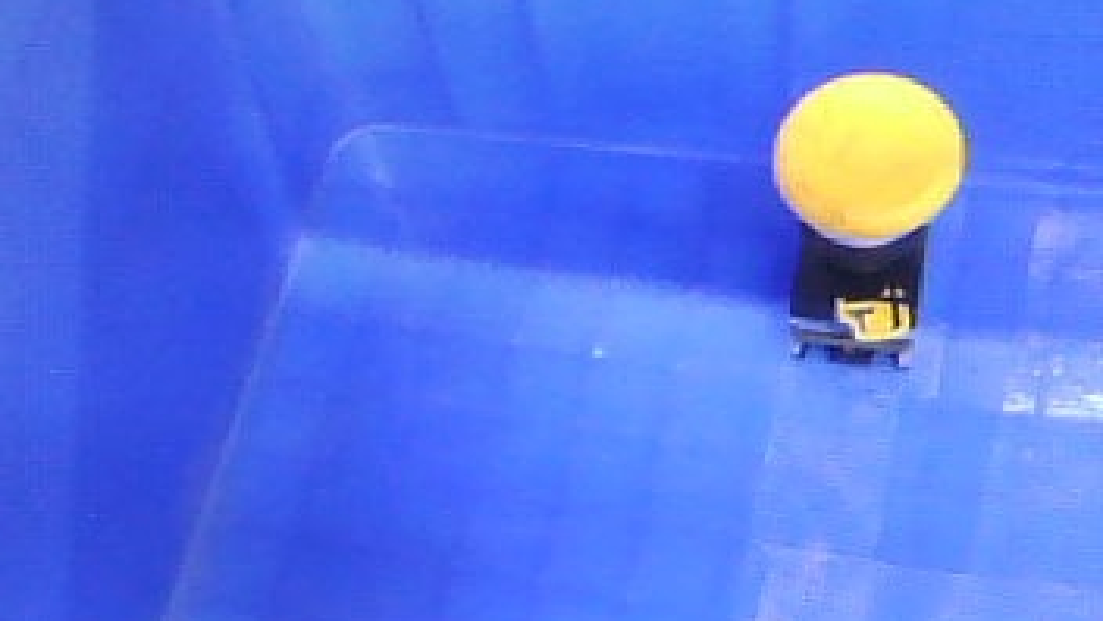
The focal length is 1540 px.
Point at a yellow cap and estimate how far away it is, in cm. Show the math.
Location: (872, 148)
Edges: (784, 198), (955, 112)
Apparent size = √((955 - 784)² + (198 - 112)²) = 191 px
Actual size ≈ 3.9 cm
Depth = focal length · actual size / apparent size = 1540 · 3.9 / 191 = 31.4 cm
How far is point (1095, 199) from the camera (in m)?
0.388
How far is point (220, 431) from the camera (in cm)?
40.2
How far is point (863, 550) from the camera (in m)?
0.368
